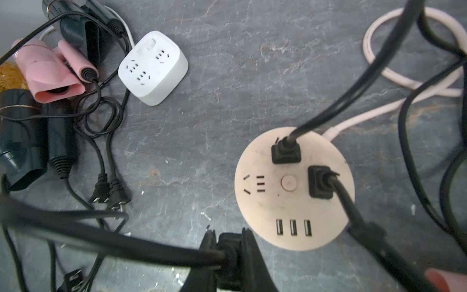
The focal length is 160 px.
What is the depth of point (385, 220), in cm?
15.4
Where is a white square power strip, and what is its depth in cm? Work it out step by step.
Location: (153, 68)
Opposite edges: (132, 93), (175, 43)
Size in pixels = sqrt((175 - 132)^2 + (93 - 43)^2) = 66 px
True size ≈ 9.6 cm
Depth = focal length * true size / size in pixels = 160 * 9.6 / 66 = 23.3 cm
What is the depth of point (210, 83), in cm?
24.9
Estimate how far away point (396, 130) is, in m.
0.17
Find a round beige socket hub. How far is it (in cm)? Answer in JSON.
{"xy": [297, 221], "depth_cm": 14.8}
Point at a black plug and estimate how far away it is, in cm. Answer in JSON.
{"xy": [119, 199], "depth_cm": 22.3}
